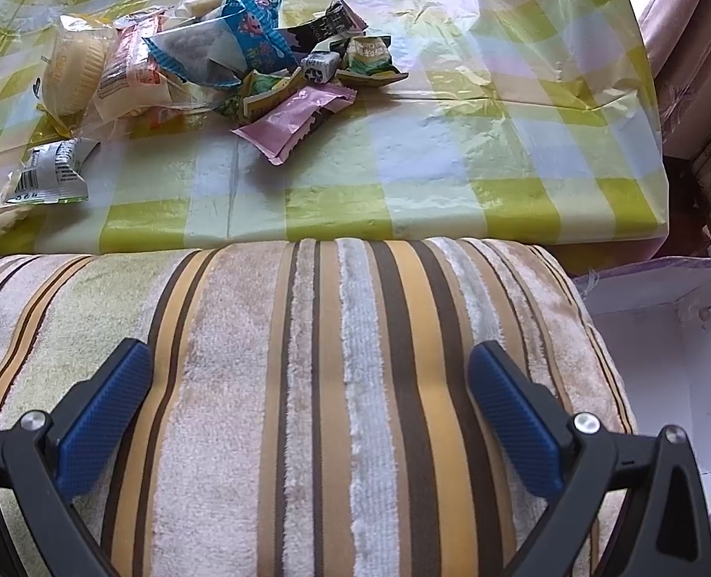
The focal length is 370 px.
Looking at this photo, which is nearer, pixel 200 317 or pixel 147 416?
pixel 147 416

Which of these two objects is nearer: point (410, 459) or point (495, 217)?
point (410, 459)

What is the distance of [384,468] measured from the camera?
0.090m

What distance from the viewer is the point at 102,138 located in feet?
0.666

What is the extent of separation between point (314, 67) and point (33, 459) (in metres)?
0.256

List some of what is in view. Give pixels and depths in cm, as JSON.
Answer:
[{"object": "pink packet", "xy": [289, 117], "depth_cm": 19.5}, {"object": "blue packet", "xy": [243, 34], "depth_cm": 19.1}]

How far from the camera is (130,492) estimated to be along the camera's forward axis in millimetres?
76

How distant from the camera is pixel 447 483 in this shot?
8.9 cm

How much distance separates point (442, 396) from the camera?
0.108 meters

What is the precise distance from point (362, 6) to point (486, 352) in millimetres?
348

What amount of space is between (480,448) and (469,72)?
280 mm

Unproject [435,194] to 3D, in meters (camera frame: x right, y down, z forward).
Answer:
(0.048, -0.054, 0.211)

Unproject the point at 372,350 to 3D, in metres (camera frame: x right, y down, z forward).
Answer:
(0.005, 0.019, 0.114)

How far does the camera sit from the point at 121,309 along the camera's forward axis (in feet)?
0.383

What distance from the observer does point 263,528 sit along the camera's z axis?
7.5 cm

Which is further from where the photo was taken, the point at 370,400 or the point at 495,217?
the point at 495,217

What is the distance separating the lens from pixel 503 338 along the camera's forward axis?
0.411 ft
